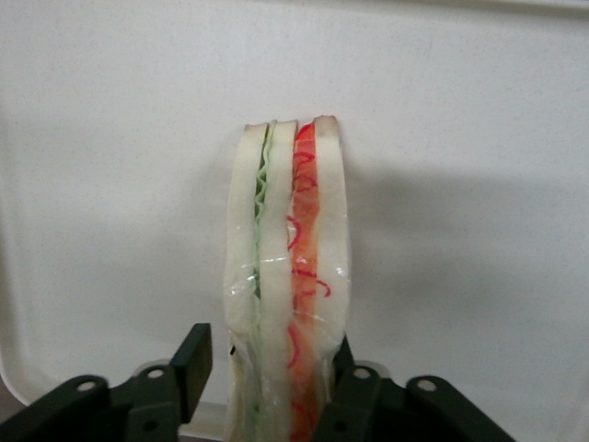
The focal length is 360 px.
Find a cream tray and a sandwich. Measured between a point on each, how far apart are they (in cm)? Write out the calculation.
Cream tray: at (460, 138), depth ≈ 17.5 cm
Sandwich: at (290, 276), depth ≈ 13.9 cm
Gap in the image plane ≈ 10.4 cm
Depth gap = 17.5 - 13.9 = 3.6 cm
Total distance = sqrt(gap in the image plane^2 + depth gap^2) = sqrt(10.4^2 + 3.6^2) = 11.0 cm
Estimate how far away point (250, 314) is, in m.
0.13
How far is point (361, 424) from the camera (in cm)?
8.5
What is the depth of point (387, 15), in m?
0.16
